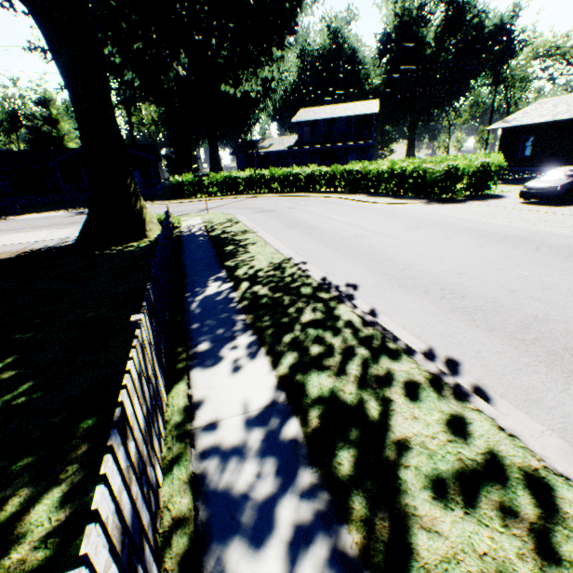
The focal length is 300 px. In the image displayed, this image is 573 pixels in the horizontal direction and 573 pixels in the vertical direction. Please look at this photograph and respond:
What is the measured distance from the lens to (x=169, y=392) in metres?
4.00

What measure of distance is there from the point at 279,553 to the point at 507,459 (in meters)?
2.23

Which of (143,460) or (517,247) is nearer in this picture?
(143,460)

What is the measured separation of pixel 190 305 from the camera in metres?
6.42

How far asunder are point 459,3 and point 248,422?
9020 centimetres

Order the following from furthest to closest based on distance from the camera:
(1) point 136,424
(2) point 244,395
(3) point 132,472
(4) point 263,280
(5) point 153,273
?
(4) point 263,280
(5) point 153,273
(2) point 244,395
(1) point 136,424
(3) point 132,472

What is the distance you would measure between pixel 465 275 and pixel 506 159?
28362 mm

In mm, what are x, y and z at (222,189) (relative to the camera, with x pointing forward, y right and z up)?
(31270, -6736, 10251)

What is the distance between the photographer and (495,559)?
214 centimetres

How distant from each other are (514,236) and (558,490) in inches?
387

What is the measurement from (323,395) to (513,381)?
8.19ft

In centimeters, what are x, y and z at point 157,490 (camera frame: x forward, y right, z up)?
(261, -114, -180)

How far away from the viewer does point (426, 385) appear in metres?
3.77

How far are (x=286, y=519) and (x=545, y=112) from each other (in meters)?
35.4

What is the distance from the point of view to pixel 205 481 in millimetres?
2788

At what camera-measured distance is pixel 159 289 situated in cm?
522

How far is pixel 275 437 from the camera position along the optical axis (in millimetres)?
3191

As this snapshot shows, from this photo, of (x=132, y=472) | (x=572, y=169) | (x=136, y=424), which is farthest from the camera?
(x=572, y=169)

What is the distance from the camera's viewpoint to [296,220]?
1548 cm

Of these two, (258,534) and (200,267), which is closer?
(258,534)

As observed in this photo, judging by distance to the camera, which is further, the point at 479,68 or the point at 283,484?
the point at 479,68

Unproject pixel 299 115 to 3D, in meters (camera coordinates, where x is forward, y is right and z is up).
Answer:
(42.74, 1.77, 24.51)

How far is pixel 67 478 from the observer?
2991 mm
